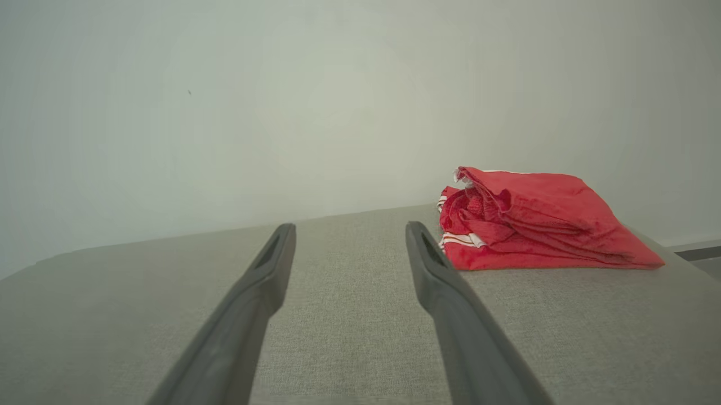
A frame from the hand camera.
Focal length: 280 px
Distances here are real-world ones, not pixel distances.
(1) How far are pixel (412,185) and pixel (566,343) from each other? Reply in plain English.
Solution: Pixel (412,185) and pixel (566,343) sit about 45.8 centimetres from each other.
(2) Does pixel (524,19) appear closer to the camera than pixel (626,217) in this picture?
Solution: yes
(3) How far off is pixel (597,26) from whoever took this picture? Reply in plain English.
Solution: In camera coordinates, pixel (597,26) has a depth of 48.1 centimetres.
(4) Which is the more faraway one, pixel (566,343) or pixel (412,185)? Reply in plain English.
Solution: Of pixel (566,343) and pixel (412,185), the one with the larger depth is pixel (412,185).
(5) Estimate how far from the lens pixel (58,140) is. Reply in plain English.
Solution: Looking through the camera, pixel (58,140) is about 58.5 centimetres away.
